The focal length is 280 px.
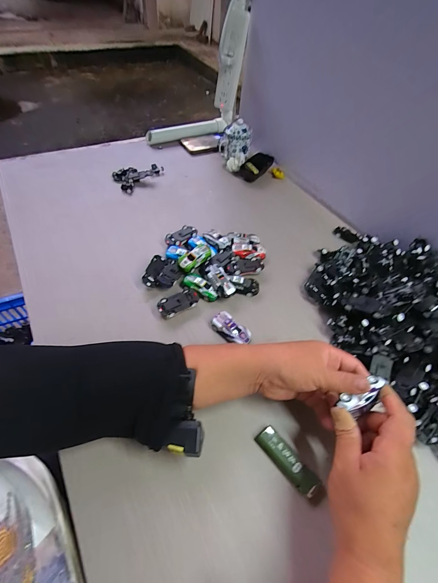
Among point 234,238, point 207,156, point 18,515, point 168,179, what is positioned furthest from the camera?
point 207,156

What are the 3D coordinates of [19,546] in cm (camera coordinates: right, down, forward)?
(-13.3, 17.0, 17.8)

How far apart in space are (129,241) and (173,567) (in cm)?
46.9

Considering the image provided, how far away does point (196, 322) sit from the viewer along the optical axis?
16.51 inches

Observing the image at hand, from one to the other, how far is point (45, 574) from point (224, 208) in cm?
58.5

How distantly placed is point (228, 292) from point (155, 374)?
0.190m

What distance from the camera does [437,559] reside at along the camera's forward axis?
0.279m

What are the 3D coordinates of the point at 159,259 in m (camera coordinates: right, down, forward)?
(-0.102, -0.054, 0.469)

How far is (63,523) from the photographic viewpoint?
283 mm

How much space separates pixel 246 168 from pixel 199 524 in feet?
2.210

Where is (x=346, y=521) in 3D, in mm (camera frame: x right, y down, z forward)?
(106, 192, 222)

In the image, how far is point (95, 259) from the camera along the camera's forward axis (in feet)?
1.633

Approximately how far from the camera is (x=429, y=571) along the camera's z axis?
0.273m

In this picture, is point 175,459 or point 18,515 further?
point 175,459

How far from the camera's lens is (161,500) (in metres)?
0.285

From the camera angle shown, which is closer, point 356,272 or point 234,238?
point 356,272

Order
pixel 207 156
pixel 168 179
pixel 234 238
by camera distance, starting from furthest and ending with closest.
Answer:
pixel 207 156
pixel 168 179
pixel 234 238

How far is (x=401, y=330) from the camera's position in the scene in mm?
377

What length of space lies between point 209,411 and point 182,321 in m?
0.144

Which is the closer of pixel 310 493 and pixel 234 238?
pixel 310 493

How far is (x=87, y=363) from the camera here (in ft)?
0.954

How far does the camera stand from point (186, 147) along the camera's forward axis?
75.2 cm

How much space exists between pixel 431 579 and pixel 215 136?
922 mm
